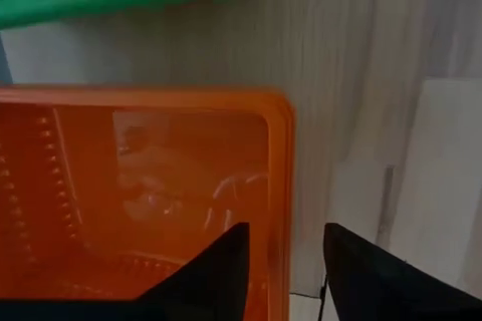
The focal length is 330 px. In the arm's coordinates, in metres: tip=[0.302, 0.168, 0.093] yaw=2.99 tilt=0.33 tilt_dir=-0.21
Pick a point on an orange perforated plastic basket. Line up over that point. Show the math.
Orange perforated plastic basket: pixel (98, 179)
Going straight down, the gripper lands at: (333, 164)
Error right in the picture ≈ -0.160 m
Error up in the picture ≈ -0.017 m
Picture right, in the arm's axes = (cos(yaw), sin(yaw)) = (cos(2.99), sin(2.99)) = (-0.989, 0.151)
Picture up, in the arm's axes = (-sin(yaw), cos(yaw)) = (-0.151, -0.989)
Move = error right · picture right + error up · picture up = -0.160 · (-0.989, 0.151) + (-0.017) · (-0.151, -0.989) = (0.161, -0.007) m
Goal = tip + move = (0.302, 0.168) + (0.161, -0.007) = (0.463, 0.161) m
Distance to move = √(0.161² + (-0.007)²) = 0.161 m
Lined up before moving (within 0.02 m)? 0.161 ≥ 0.02, so no
